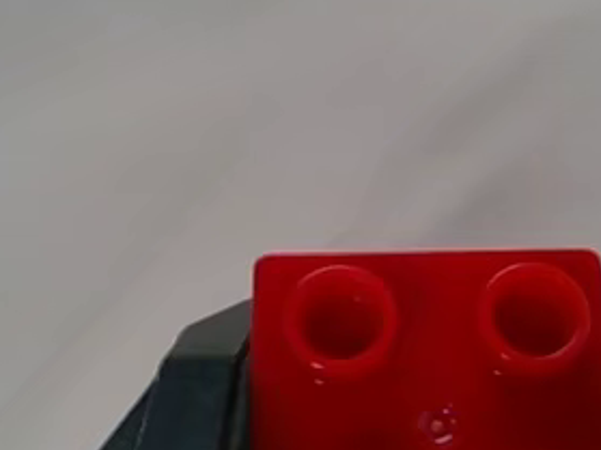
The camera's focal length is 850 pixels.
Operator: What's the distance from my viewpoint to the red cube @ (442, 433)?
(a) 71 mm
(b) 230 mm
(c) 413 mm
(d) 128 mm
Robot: a
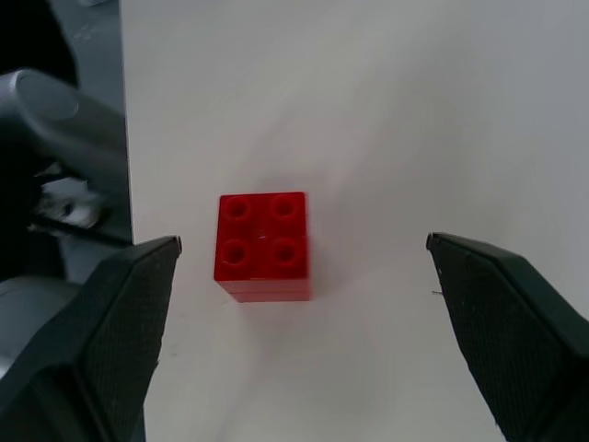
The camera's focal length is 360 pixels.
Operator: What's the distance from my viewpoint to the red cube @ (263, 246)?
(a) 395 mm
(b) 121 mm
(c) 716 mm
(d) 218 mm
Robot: b
